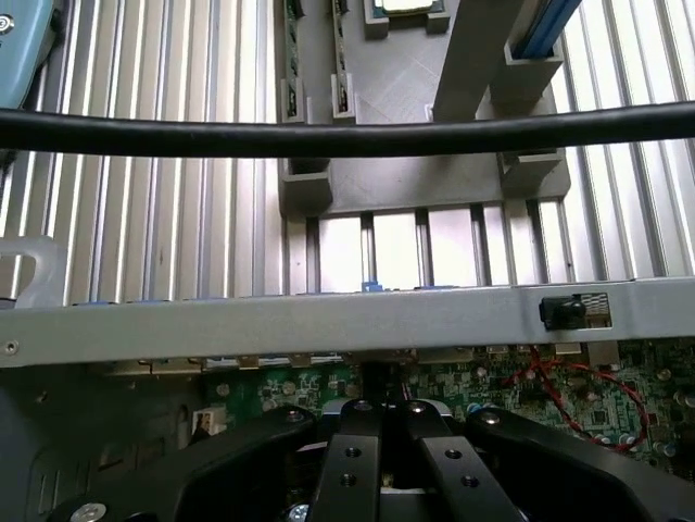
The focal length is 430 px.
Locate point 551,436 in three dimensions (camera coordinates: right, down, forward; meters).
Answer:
(0.048, 0.040, 0.099)

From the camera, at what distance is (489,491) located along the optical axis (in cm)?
7.5

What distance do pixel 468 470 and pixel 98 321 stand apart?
10.7cm

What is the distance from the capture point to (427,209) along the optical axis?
309mm

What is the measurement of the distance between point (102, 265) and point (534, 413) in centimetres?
30.6

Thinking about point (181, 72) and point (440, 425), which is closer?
point (440, 425)

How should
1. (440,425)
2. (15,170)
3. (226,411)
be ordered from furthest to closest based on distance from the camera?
1. (15,170)
2. (226,411)
3. (440,425)

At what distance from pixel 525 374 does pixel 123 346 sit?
0.22 m

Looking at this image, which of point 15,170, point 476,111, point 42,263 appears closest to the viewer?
point 42,263

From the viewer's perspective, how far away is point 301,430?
0.11 m

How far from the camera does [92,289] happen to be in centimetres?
29.9

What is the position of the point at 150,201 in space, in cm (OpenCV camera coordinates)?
(-14.6, -4.8, 31.6)

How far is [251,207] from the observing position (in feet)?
1.02

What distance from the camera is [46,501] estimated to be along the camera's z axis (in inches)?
5.71

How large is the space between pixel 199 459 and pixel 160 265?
0.790 ft

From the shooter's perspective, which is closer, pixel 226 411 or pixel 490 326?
pixel 490 326

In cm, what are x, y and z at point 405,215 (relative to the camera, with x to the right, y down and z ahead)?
(4.2, -3.6, 30.8)

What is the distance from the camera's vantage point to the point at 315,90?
31.6 cm

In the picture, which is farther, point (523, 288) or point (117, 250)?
point (117, 250)

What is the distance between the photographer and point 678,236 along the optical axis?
0.30m

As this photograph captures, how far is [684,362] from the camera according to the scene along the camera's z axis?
0.846ft

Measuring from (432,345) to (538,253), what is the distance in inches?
8.37

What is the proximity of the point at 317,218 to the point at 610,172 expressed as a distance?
0.710ft
